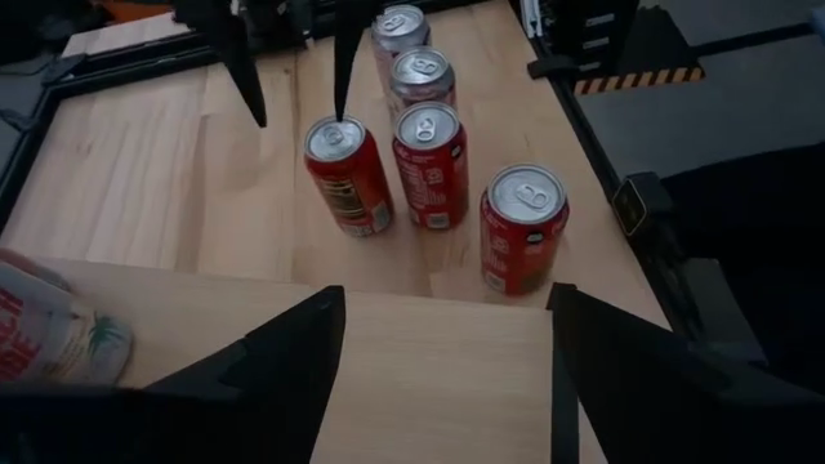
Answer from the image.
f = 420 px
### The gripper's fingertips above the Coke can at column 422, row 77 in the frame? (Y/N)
N

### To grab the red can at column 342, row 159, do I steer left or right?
left

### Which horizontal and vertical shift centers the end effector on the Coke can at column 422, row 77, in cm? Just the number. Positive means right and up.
-0.5, +6.1

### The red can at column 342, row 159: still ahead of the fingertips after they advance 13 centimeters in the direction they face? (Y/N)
Y

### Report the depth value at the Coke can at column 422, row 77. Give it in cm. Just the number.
38.0

